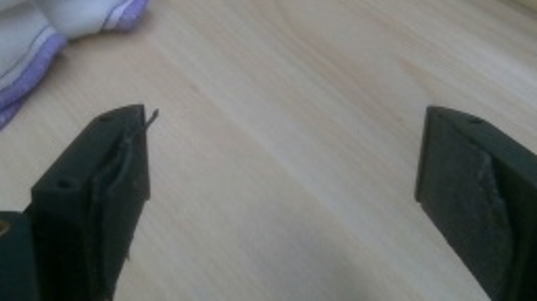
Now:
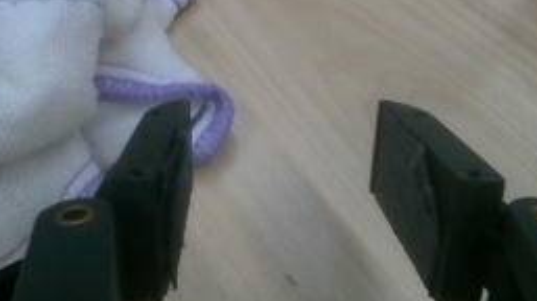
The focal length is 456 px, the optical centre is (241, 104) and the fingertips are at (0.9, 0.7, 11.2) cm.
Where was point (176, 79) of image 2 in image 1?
out of view
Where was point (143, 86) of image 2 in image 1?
out of view
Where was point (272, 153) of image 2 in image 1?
[183, 22]
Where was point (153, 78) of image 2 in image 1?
out of view
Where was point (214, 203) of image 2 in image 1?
[141, 54]
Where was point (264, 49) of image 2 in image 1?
out of view
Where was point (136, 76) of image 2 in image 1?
out of view
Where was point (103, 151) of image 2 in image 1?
[57, 23]
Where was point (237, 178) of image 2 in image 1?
[156, 38]
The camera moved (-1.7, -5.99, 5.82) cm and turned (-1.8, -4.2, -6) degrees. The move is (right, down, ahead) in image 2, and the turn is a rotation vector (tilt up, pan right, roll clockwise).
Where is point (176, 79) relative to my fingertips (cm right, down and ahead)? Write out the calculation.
Same point in image 1: out of view, so can't triangulate
Depth ≈ 13.4 cm
Right of the camera = (x − centre x) × depth ÷ focal length = (176 − 241) × 13.4 ÷ 456 = -1.9 cm
Down from the camera = (y − centre y) × depth ÷ focal length = (79 − 104) × 13.4 ÷ 456 = -0.7 cm
From the fingertips = (right, down, depth) − fingertips = (-1.9, -0.7, 13.4) − (0.9, 0.7, 11.2) = (-2.8, -1.4, 2.2) cm
Would closing now pinch that exact spot? no
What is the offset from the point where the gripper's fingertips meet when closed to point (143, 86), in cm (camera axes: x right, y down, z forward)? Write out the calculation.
Same point in image 1: out of view, so can't triangulate
Depth ≈ 13.1 cm
Right of the camera = (x − centre x) × depth ÷ focal length = (143 − 241) × 13.1 ÷ 456 = -2.8 cm
Down from the camera = (y − centre y) × depth ÷ focal length = (86 − 104) × 13.1 ÷ 456 = -0.5 cm
From the fingertips = (right, down, depth) − fingertips = (-2.8, -0.5, 13.1) − (0.9, 0.7, 11.2) = (-3.7, -1.2, 1.9) cm
Would closing now pinch that exact spot? no
